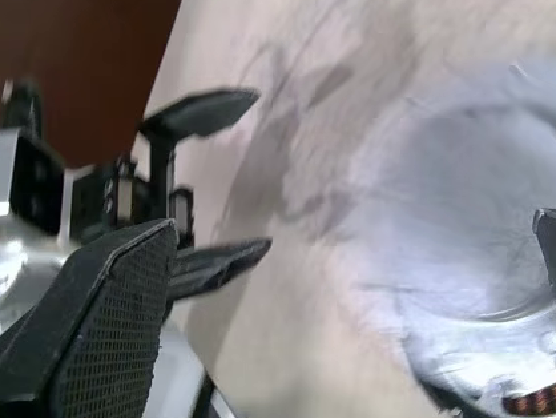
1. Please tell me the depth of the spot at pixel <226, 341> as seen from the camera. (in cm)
Around 36.6 cm
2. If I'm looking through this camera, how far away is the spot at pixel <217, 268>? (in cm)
Around 23.3 cm
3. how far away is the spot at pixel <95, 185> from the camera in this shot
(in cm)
Around 26.7 cm
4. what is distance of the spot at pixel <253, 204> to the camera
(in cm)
Around 37.7 cm
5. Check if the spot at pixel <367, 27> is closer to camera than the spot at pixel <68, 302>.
No
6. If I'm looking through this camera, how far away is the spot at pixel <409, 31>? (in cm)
Around 26.9 cm
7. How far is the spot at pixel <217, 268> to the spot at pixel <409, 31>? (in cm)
Around 15.7 cm
